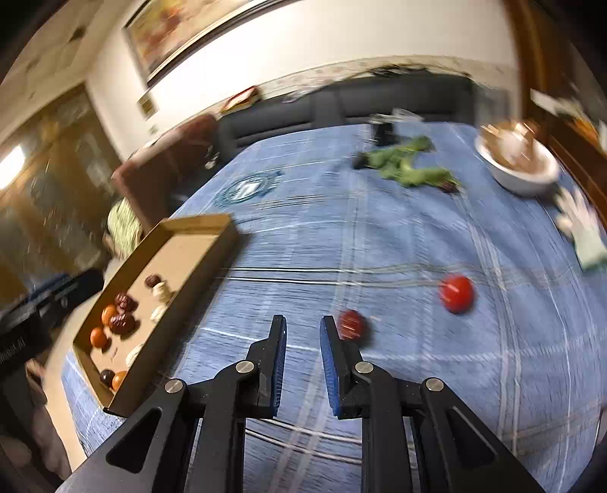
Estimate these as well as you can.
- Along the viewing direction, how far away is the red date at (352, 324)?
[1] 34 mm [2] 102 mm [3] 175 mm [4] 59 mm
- 3
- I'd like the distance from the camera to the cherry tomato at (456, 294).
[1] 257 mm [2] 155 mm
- 2
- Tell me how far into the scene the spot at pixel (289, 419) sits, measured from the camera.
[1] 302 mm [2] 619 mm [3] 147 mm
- 3
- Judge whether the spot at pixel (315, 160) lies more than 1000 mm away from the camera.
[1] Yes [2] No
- 2
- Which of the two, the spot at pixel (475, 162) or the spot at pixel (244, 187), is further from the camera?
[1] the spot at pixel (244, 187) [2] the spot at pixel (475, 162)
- 1
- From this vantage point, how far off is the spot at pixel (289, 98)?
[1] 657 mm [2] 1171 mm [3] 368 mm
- 2
